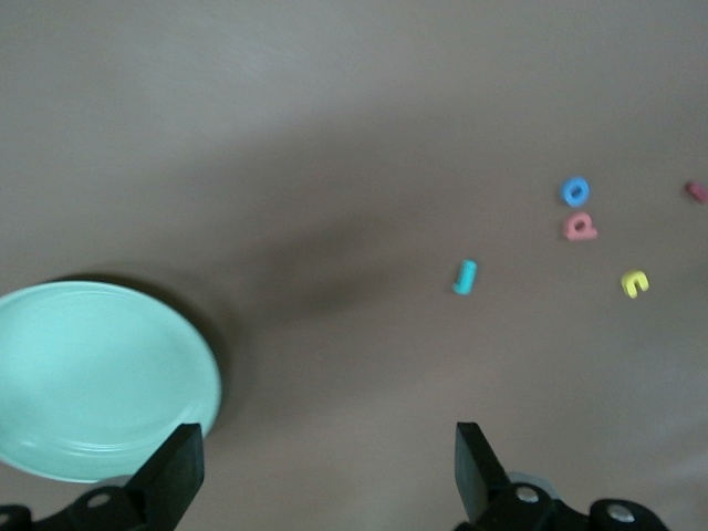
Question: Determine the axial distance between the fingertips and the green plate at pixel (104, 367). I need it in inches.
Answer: Around 8.0 in to go.

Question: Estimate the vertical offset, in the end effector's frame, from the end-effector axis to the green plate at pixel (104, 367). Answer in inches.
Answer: Move 1.6 in down.

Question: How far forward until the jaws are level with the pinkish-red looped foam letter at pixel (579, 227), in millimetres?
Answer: It's 259 mm.

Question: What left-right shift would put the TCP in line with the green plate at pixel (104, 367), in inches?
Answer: It's 8.3 in left.

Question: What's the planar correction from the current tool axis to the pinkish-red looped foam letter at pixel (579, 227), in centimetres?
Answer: Move 22.6 cm right and 8.2 cm up.

